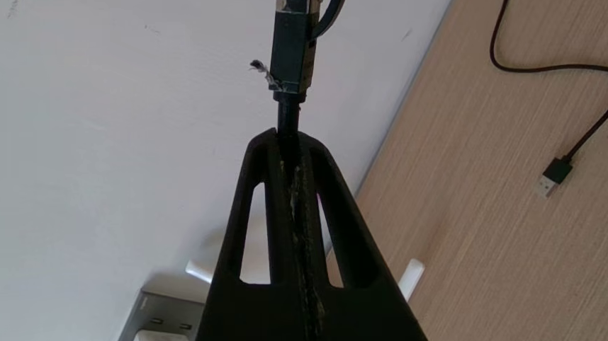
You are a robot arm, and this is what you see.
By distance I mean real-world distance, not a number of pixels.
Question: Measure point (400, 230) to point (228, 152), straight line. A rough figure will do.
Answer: Around 181 mm.

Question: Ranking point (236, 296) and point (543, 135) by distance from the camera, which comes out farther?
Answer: Point (543, 135).

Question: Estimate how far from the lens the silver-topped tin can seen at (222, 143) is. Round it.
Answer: Not visible.

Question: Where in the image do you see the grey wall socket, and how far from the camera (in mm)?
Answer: (145, 318), 435 mm

